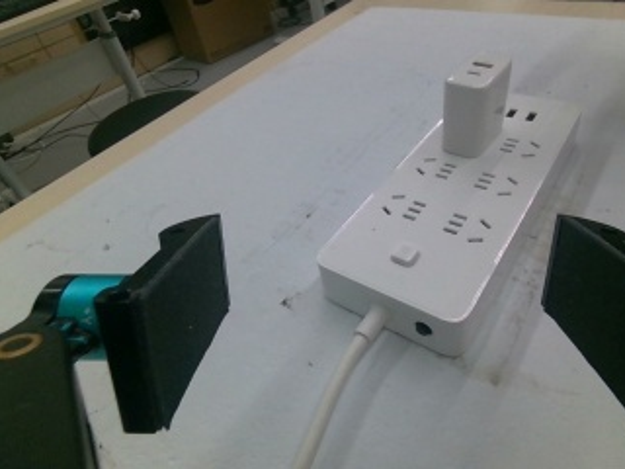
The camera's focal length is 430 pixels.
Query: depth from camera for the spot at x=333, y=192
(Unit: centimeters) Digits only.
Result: 31.9
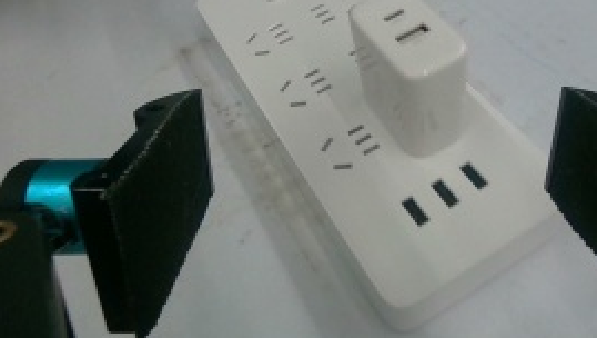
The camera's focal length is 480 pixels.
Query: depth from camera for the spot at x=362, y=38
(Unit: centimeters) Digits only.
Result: 17.8
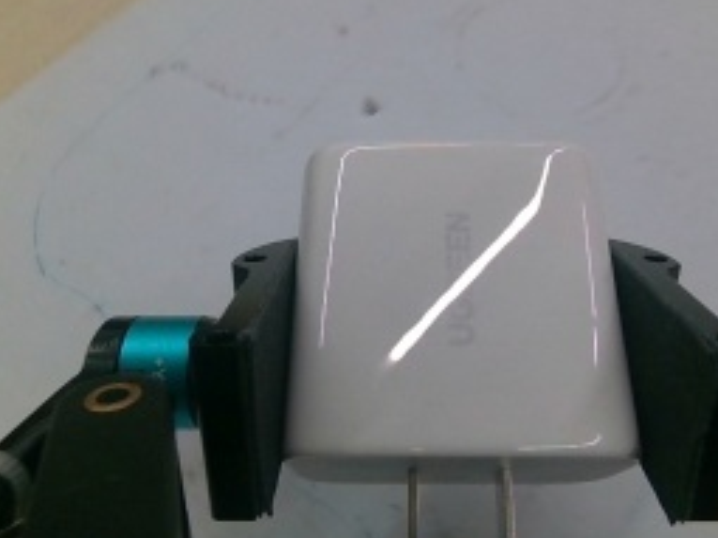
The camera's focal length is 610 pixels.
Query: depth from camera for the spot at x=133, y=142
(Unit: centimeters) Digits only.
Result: 18.3
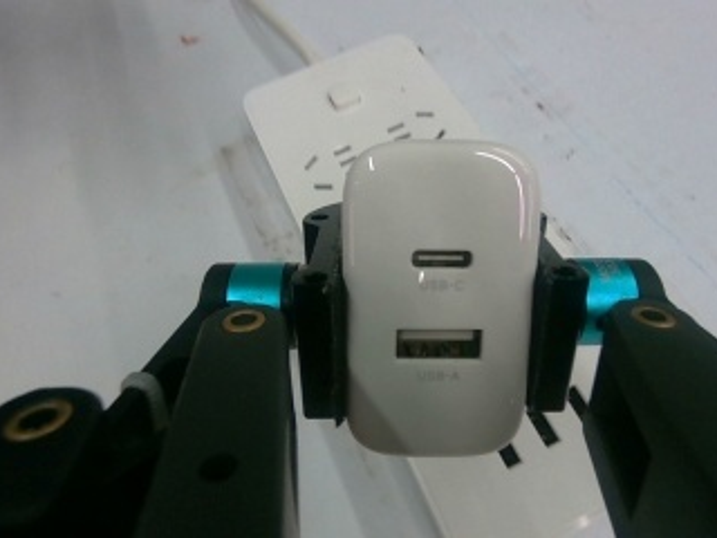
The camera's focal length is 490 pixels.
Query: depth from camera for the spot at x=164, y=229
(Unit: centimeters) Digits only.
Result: 23.7
